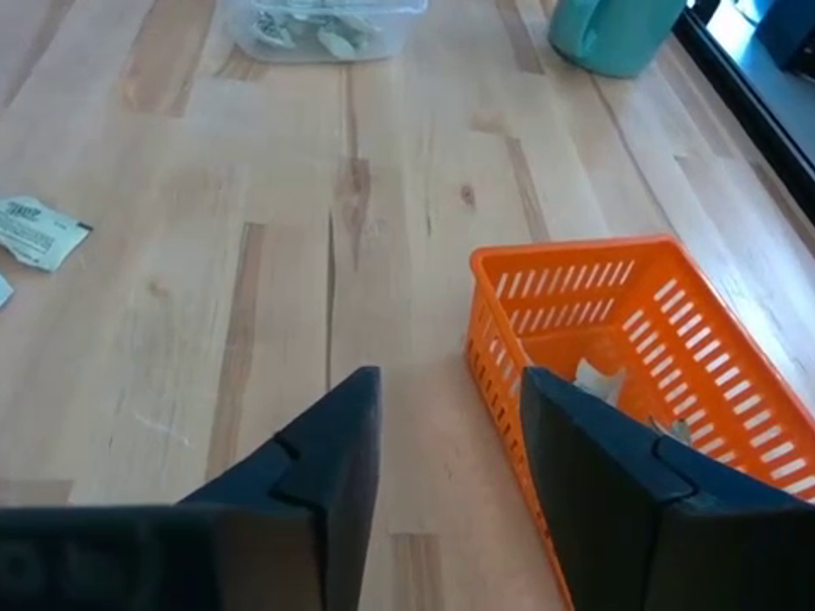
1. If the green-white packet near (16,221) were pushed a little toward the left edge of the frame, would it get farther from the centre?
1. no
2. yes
2
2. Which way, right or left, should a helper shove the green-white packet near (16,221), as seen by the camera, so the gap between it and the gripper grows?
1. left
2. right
1
